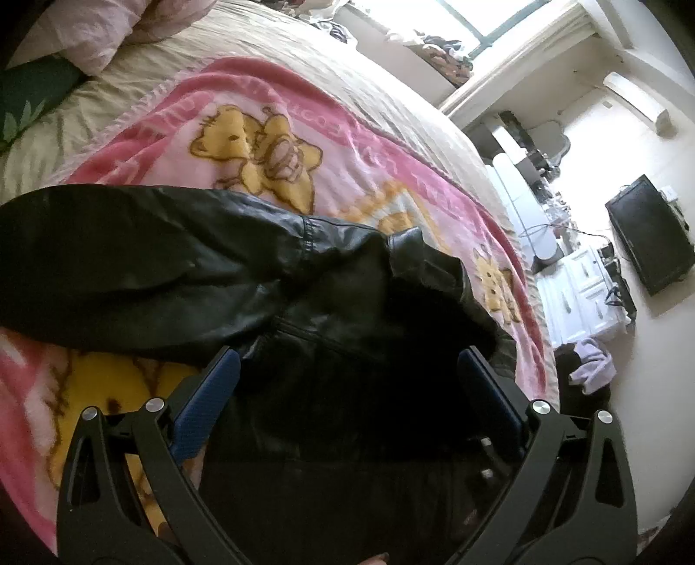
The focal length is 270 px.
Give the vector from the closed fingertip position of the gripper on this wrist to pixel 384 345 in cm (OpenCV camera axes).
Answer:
(4.1, 4.1, 16.1)

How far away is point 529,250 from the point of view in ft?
4.836

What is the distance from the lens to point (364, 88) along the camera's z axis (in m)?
0.754

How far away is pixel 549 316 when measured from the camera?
49.86 inches

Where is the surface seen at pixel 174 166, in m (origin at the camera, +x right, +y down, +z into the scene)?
(-0.199, -0.128, 0.243)

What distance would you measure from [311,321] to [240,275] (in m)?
0.079

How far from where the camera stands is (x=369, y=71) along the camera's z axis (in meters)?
0.953

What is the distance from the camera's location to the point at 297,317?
0.788ft

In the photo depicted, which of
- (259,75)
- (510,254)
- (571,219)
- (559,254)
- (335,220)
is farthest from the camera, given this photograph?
(571,219)

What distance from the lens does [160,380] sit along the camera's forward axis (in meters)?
0.156

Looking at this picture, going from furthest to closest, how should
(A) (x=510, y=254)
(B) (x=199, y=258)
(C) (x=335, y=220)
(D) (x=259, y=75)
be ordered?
(A) (x=510, y=254)
(D) (x=259, y=75)
(C) (x=335, y=220)
(B) (x=199, y=258)

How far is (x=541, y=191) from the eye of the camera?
1777mm

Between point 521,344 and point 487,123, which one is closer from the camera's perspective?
point 521,344

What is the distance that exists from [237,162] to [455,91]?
2.730m

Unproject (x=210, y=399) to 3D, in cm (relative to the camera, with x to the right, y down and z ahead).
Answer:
(-5.1, 4.5, 8.3)

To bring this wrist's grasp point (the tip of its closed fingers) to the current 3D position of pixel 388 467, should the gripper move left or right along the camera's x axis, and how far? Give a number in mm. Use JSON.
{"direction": "right", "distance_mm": 42}

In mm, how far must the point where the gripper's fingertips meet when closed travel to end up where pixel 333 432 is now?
131

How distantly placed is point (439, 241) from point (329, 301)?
0.309 m

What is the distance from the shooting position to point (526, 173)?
1781 mm

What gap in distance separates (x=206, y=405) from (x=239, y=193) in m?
0.232

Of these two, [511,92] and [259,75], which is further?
[511,92]

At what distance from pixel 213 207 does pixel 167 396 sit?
0.174 m

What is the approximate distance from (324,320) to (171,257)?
0.510 ft

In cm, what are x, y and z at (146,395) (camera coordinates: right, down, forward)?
(-15.0, 8.8, 14.3)

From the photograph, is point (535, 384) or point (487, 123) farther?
point (487, 123)

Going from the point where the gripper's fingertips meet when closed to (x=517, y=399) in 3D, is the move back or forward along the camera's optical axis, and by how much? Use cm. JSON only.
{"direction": "back", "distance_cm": 6.0}

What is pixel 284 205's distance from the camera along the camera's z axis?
312 millimetres
